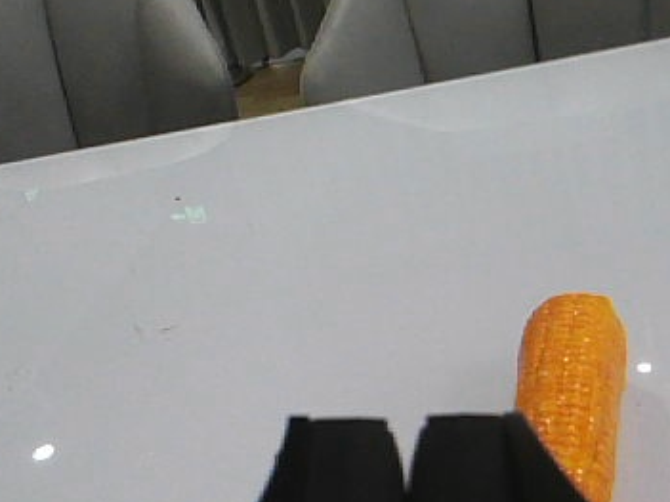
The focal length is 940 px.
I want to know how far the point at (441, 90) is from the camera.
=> 33.8 inches
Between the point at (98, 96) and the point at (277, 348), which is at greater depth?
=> The point at (98, 96)
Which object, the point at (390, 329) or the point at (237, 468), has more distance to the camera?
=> The point at (390, 329)
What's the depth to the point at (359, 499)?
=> 4.0 inches
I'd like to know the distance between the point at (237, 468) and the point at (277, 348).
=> 3.9 inches
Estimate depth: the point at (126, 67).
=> 47.9 inches
